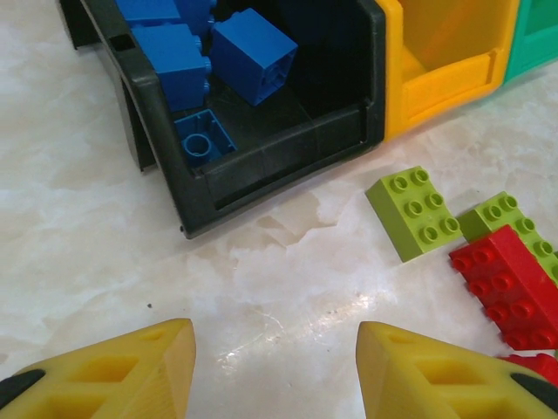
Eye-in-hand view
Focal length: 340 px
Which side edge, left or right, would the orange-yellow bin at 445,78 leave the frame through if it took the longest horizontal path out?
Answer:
left
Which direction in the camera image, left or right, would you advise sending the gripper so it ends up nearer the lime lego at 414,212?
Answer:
right
